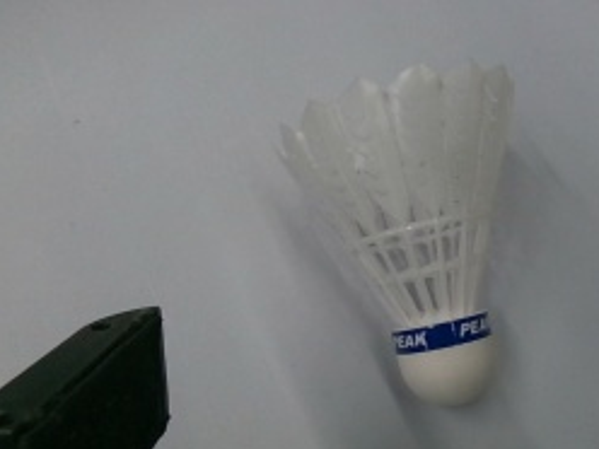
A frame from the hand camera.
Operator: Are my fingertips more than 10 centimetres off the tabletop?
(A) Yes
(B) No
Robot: B
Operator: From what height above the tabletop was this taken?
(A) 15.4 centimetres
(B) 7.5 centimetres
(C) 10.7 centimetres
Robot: A
